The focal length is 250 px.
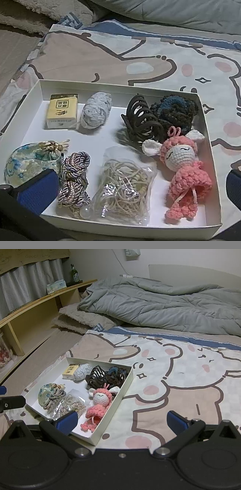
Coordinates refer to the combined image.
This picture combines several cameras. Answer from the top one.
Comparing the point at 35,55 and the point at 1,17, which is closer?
the point at 35,55

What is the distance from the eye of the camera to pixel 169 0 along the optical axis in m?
0.779

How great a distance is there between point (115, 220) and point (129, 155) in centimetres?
13.2

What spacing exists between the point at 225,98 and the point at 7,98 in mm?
458

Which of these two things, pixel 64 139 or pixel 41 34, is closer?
pixel 64 139

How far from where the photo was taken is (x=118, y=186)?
12.78 inches

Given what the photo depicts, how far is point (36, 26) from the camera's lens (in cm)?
72.4

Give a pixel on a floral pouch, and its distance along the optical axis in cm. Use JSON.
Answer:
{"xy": [27, 162], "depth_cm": 35.4}

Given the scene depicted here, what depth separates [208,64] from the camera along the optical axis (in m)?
0.608

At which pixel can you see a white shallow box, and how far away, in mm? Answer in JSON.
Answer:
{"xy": [31, 99], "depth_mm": 455}

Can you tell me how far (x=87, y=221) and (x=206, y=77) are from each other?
0.440 metres

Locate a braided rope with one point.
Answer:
(75, 177)

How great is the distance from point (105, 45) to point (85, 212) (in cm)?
46.1

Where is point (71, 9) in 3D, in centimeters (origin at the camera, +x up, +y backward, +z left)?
(34.3, -73.4, 15.8)

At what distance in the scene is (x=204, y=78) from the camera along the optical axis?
0.570m

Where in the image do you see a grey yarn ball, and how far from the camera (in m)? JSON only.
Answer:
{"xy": [96, 110], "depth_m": 0.432}

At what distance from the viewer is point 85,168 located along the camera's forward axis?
1.164 feet

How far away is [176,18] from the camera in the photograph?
31.12 inches

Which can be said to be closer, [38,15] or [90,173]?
[90,173]

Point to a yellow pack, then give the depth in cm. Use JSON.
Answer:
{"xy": [62, 111], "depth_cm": 44.6}

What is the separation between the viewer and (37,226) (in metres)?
0.072

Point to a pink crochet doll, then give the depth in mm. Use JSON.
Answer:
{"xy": [184, 170], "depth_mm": 341}

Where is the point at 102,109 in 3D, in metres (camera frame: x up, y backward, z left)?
(0.018, -0.440, 0.032)
